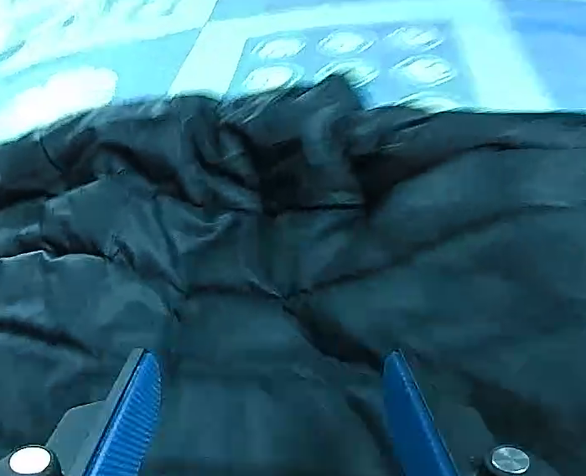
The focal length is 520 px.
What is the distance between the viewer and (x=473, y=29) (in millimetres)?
341

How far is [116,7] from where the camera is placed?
0.528 m

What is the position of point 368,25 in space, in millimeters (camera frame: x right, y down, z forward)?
(58, -161, 367)

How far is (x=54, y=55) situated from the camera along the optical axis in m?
0.458

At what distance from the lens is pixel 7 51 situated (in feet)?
1.700

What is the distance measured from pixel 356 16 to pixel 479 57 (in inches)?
4.52

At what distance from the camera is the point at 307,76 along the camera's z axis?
32.8 cm

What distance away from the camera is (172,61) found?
383 millimetres

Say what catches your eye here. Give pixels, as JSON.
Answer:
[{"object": "jacket", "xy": [357, 262]}]

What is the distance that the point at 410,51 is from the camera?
1.088 feet

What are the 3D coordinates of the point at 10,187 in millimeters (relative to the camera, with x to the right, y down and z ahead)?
(-132, -24, 216)

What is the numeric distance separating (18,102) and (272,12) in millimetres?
237

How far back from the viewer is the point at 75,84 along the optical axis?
0.395m
